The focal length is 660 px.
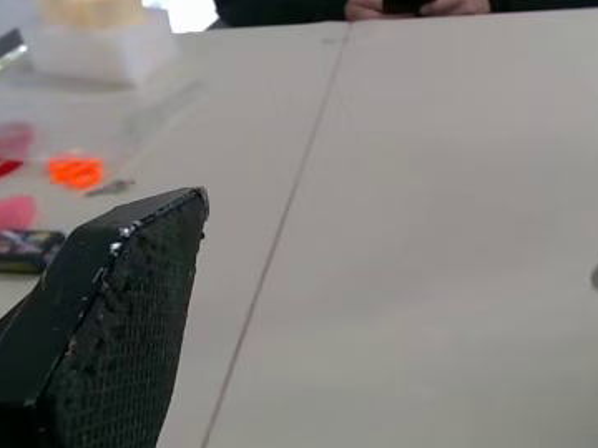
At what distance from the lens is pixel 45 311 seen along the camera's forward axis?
6.9 cm

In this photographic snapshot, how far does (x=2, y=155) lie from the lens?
555 mm

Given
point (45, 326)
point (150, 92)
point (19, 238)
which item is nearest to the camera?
point (45, 326)

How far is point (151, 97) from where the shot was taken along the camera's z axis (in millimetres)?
619

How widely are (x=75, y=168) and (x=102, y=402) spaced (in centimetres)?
47.8

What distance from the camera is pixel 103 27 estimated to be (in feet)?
1.97

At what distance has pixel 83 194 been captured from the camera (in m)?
0.49

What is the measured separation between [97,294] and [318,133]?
0.45 metres

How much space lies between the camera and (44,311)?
0.07 meters

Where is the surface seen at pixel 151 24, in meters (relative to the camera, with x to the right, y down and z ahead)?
(-0.142, -0.195, 0.640)

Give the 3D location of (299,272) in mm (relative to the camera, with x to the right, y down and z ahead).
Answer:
(1, 27, 380)

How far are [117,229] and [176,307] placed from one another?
0.68 inches

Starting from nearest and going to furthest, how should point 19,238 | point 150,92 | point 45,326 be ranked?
point 45,326 → point 19,238 → point 150,92

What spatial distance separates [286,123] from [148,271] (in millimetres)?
462

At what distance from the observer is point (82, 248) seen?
0.08m

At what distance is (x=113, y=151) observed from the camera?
53.7 centimetres

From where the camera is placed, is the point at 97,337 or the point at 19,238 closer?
the point at 97,337

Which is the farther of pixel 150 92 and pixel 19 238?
pixel 150 92

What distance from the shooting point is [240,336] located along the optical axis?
1.142 feet

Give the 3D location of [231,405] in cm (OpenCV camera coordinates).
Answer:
(-3.0, 8.2, 31.3)

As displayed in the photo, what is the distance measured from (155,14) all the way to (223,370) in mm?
428

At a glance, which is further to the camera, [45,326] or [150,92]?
[150,92]
